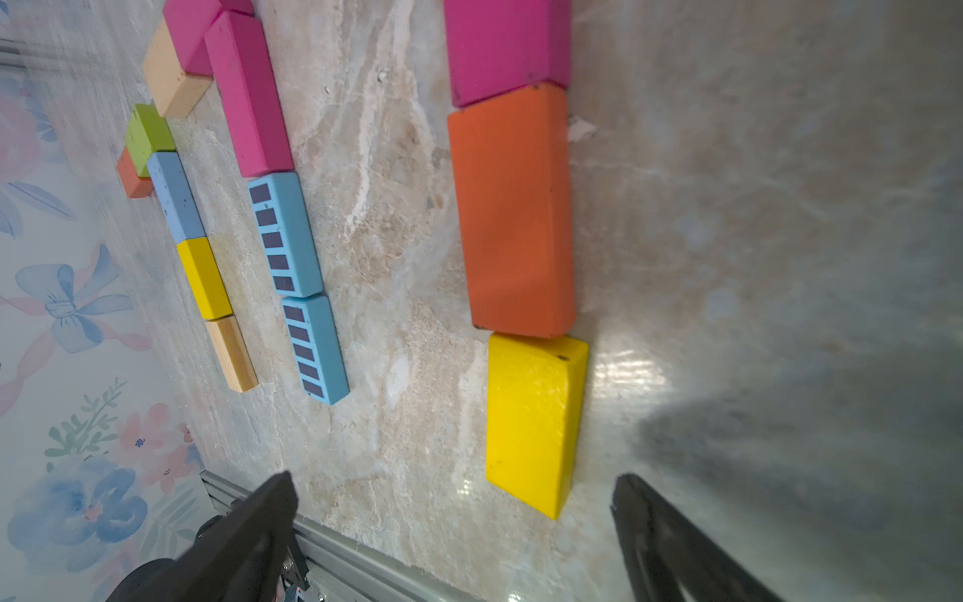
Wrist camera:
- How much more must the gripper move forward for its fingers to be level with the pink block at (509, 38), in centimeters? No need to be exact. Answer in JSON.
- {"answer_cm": 4}
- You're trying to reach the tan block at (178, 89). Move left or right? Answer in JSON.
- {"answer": "left"}
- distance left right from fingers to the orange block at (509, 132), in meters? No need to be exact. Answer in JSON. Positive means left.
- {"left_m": -0.01}
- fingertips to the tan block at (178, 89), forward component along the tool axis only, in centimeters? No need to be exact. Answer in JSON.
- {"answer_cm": 16}
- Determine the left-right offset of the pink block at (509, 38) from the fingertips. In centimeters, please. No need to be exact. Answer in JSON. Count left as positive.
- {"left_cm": -1}
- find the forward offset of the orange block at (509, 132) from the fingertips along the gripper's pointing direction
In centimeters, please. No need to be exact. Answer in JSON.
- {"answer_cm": 3}
